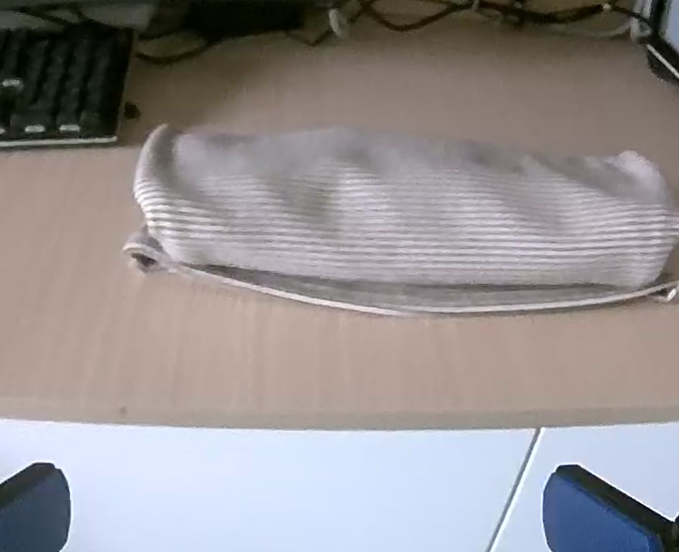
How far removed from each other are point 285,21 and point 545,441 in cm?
50.3

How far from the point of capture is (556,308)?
0.421m

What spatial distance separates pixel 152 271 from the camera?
42.3 centimetres

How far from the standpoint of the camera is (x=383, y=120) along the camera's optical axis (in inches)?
23.13

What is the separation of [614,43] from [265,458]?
0.641 m

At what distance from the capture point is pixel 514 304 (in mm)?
409

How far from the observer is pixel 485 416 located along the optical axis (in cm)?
36.8

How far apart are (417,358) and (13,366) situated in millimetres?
210

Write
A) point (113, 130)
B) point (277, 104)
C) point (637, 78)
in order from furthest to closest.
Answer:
point (637, 78)
point (277, 104)
point (113, 130)

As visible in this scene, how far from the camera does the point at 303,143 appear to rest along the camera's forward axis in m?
0.422

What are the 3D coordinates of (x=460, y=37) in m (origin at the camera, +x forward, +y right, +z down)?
(0.743, 0.126, -0.246)

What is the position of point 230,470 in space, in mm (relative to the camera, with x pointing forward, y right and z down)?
(380, -56, 101)

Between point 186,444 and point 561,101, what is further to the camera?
point 561,101

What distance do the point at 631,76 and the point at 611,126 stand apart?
131 mm

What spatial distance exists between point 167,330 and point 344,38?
428 mm

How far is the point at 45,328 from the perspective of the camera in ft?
1.260

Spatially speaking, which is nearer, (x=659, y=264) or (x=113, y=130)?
(x=659, y=264)

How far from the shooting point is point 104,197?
48.1 centimetres

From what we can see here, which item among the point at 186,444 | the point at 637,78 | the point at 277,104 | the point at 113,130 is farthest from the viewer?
the point at 637,78

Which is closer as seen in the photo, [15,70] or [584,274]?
[584,274]

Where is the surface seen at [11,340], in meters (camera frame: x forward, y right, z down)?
(0.375, -0.175, 0.034)

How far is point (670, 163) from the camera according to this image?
0.578 m

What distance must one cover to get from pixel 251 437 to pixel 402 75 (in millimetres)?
406
